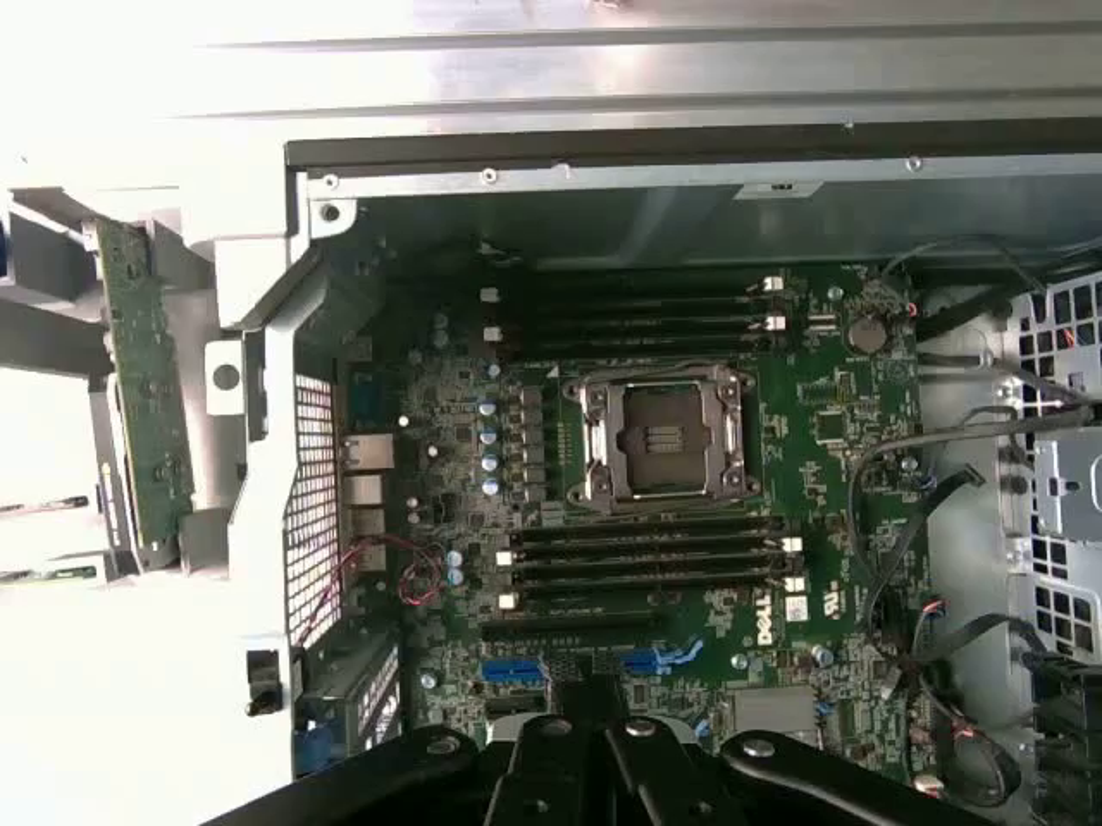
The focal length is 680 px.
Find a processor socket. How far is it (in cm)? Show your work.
Pixel: (663, 429)
Opposite edges: (586, 443), (740, 433)
Size in pixels = √((740 - 586)² + (443 - 433)²) = 154 px
Real size ≈ 8.2 cm
Distance = focal length · real size / size in pixels = 680 · 8.2 / 154 = 36.2 cm
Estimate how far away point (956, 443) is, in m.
0.374
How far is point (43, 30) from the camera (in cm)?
38.2
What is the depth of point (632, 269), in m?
0.363
